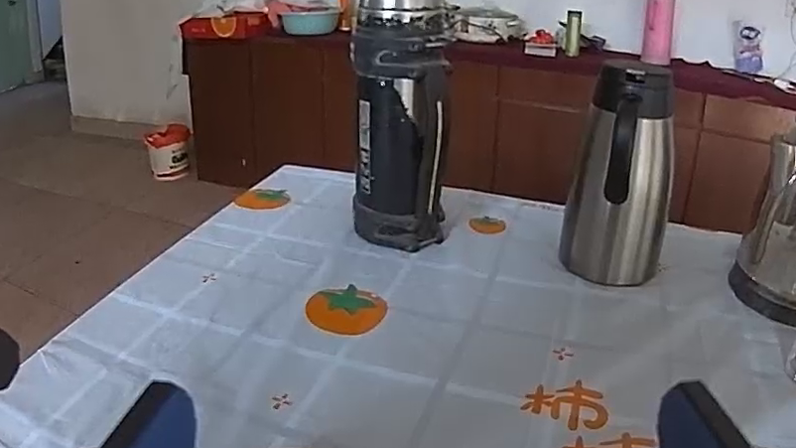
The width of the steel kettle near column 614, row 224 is 4.6 inches.
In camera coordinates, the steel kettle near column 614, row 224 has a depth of 27.3 inches.
